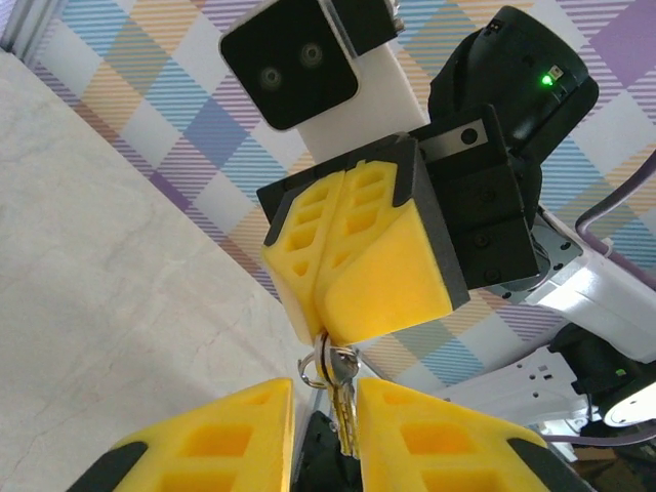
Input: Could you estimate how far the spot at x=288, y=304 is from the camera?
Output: 11.3 centimeters
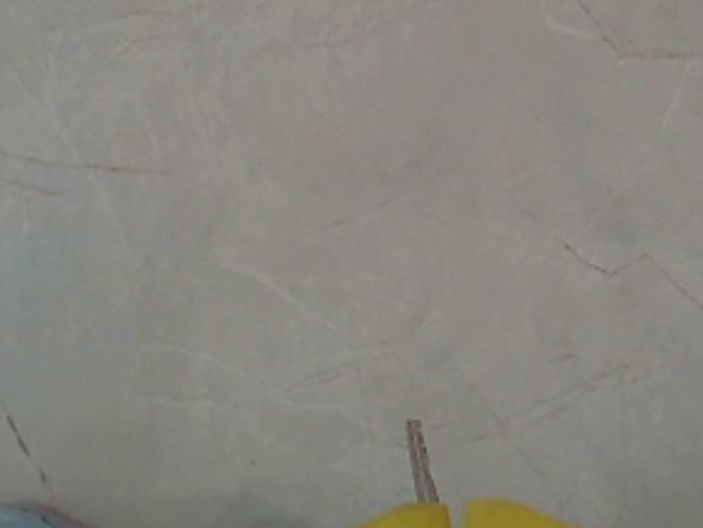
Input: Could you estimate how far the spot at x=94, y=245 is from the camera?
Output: 21.0 centimeters
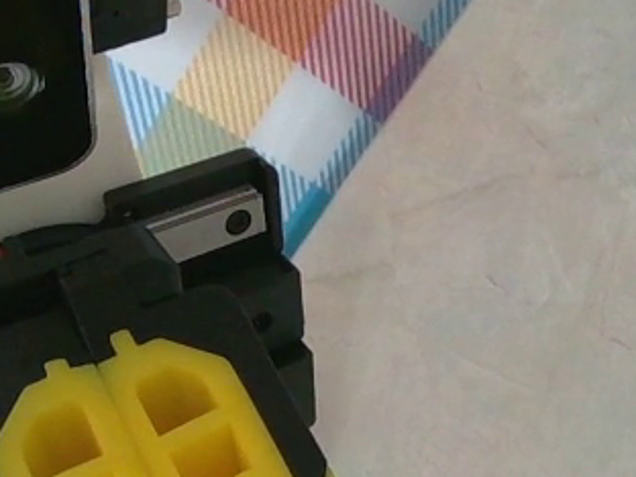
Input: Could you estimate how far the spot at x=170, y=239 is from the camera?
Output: 16.1 centimeters
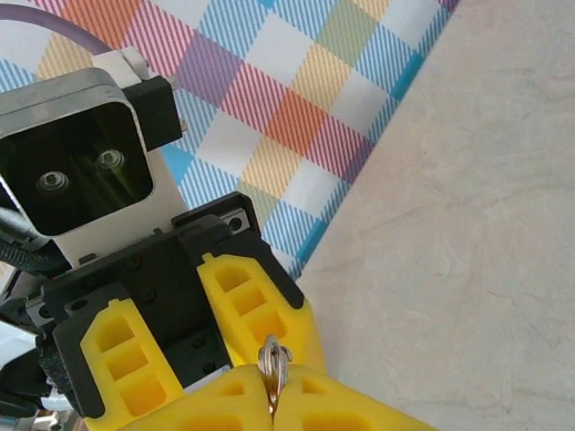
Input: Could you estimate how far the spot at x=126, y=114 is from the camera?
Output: 13.1 centimeters
